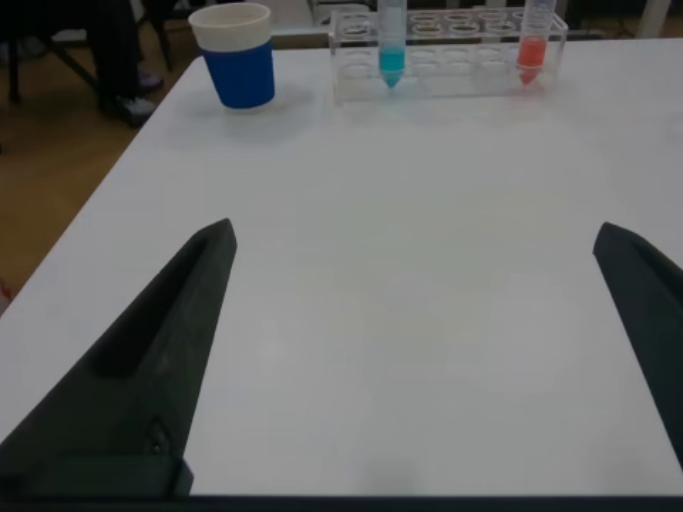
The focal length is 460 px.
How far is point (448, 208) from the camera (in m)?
0.361
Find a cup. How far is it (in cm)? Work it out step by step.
Pixel: (242, 54)
Opposite edges: (204, 57), (271, 54)
Size in the image = √((271 - 204)² + (57 - 54)²) = 67 px
True size ≈ 6.3 cm
Distance from the camera = focal length × true size / size in the image = 460 × 6.3 / 67 = 43.3 cm
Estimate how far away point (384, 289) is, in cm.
30.2
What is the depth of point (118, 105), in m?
1.983
